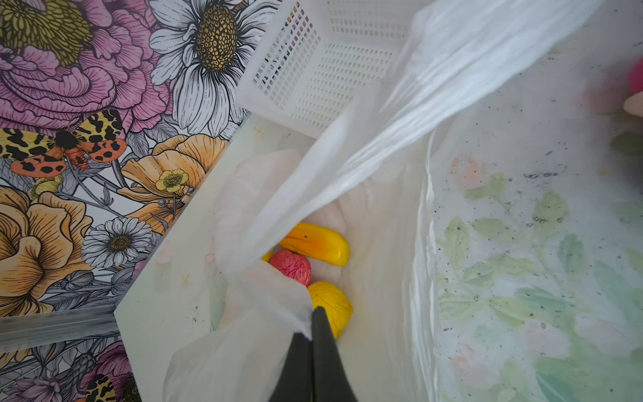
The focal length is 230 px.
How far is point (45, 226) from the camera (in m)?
0.39
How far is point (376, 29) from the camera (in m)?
0.40
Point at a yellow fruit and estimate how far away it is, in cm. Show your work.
Position in the image: (311, 240)
Endpoints: (312, 257), (321, 227)
Size in pixels = √((321 - 312)² + (257 - 227)²) = 31 px
Physical size ≈ 4.4 cm
Depth = focal length · physical size / size in pixels = 230 · 4.4 / 31 = 32.6 cm
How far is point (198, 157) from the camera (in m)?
0.52
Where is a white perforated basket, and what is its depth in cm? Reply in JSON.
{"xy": [327, 48], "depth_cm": 46.7}
